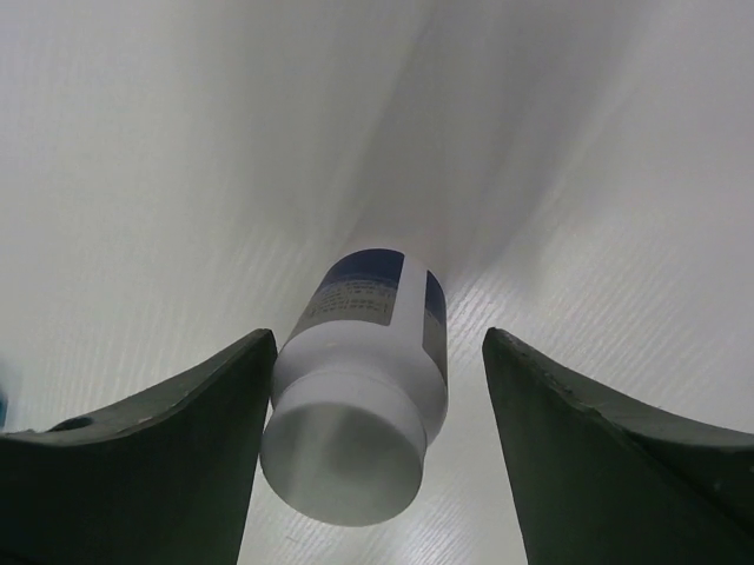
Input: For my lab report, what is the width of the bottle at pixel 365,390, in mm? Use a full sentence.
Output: The breadth of the bottle at pixel 365,390 is about 46 mm.
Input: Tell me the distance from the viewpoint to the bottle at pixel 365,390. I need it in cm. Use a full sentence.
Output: The bottle at pixel 365,390 appears at a camera distance of 10.2 cm.
